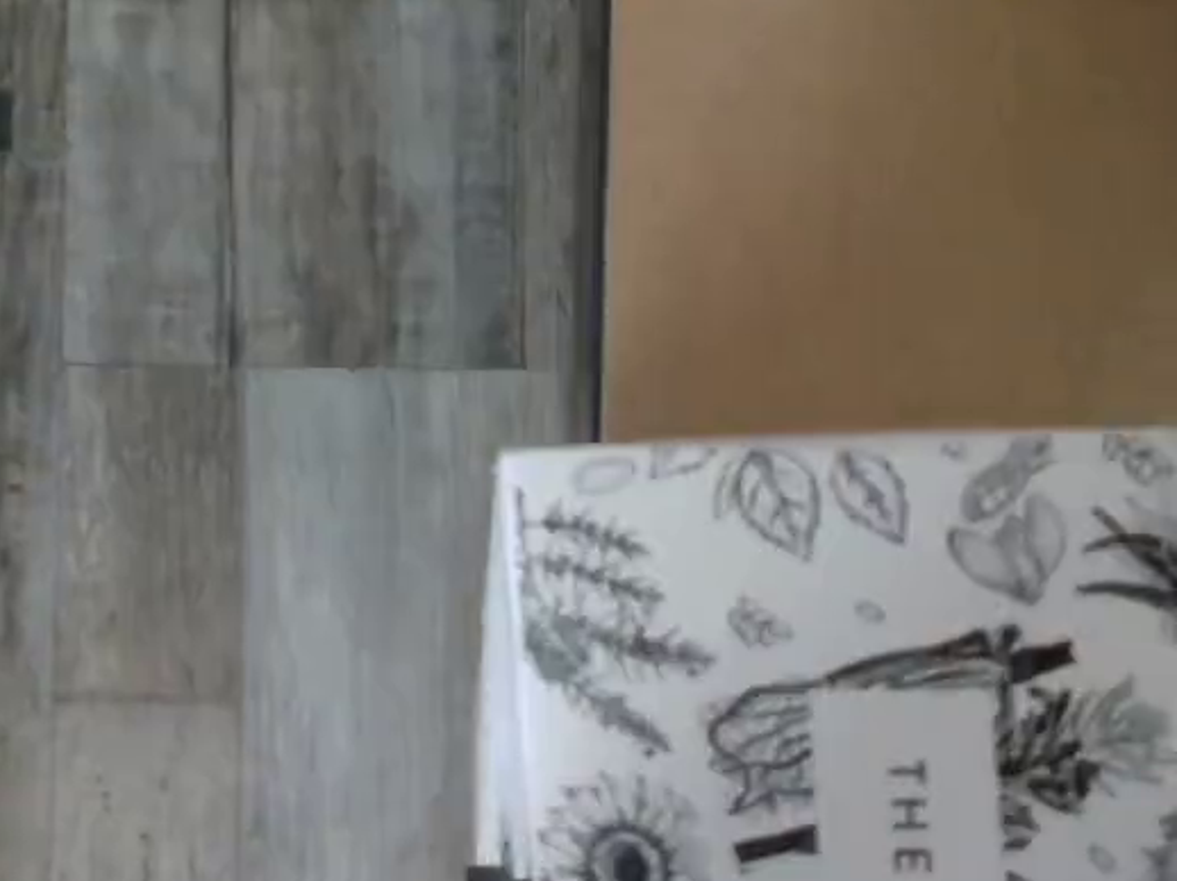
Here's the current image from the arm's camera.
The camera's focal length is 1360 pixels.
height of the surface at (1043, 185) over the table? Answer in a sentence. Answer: Its height is 0 millimeters.
